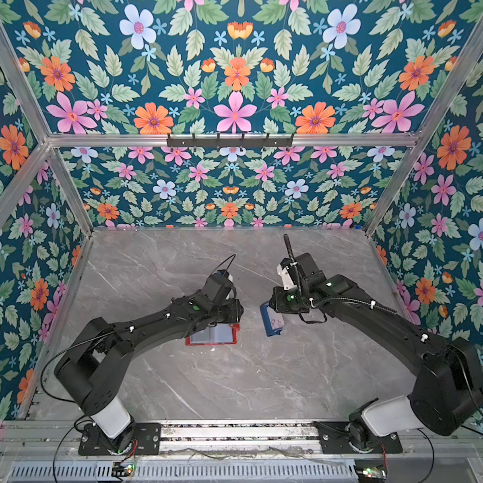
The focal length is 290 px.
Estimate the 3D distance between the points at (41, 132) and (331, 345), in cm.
112.2
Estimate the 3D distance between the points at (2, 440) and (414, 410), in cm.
96.1
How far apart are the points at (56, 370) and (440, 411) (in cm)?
59.5
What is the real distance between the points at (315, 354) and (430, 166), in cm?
69.2
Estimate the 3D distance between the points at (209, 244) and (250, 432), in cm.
66.5
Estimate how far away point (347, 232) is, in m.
1.229
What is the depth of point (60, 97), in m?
0.862
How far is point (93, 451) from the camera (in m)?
0.742
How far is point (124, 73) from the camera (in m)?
0.805
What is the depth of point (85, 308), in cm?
101.1
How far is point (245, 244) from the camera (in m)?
1.189
